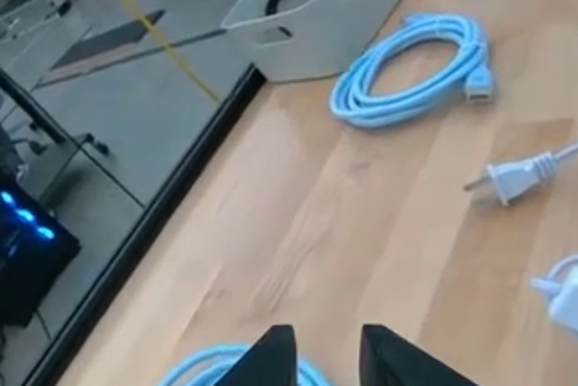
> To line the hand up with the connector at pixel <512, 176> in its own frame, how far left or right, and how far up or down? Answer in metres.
right by 0.134 m; down by 0.025 m
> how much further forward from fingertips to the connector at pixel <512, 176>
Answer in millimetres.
around 242 mm
